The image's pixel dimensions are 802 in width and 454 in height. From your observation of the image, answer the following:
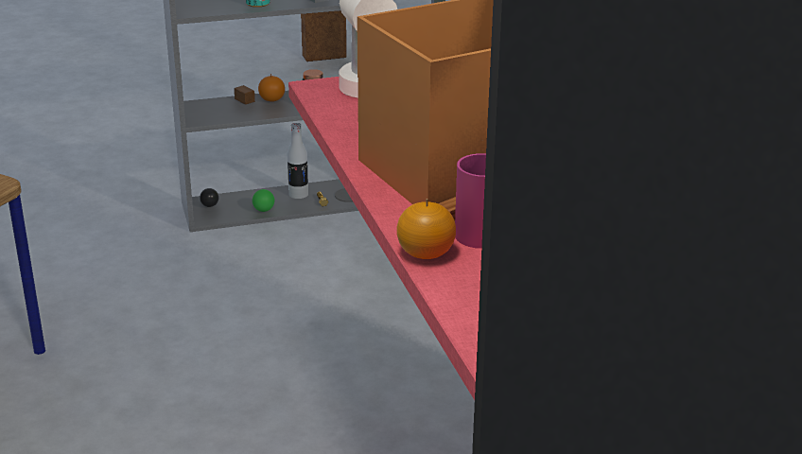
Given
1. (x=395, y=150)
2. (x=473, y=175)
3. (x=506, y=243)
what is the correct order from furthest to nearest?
(x=395, y=150) > (x=473, y=175) > (x=506, y=243)

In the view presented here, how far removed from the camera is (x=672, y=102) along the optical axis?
1.13 meters

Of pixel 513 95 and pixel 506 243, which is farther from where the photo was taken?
pixel 506 243

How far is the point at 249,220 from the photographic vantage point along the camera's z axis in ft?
11.45

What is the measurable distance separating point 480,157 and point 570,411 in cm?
39.2

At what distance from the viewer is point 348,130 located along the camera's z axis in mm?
1843

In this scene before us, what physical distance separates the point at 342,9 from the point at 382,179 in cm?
38.1

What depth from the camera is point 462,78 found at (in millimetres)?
1529

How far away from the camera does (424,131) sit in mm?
1551

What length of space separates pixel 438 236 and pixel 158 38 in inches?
144.22

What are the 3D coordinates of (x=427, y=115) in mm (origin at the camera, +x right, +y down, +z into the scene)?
(34, -143, 1534)

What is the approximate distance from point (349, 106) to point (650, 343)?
0.81 metres

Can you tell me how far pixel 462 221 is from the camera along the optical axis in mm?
1518

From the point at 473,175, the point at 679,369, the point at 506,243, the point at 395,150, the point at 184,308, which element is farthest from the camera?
the point at 184,308

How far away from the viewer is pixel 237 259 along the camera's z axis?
3.32 meters

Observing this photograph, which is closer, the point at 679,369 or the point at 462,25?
the point at 679,369

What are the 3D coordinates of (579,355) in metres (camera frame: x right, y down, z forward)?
(0.187, 0.134, 1.246)

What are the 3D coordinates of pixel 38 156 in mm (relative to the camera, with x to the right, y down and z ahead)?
(-1186, -230, 3890)

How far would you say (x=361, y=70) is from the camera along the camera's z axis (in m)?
1.67

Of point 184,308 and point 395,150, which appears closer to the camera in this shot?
point 395,150

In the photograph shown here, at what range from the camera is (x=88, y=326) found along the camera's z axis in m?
3.02

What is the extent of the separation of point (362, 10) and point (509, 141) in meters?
0.84

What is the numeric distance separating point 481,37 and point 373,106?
8.46 inches
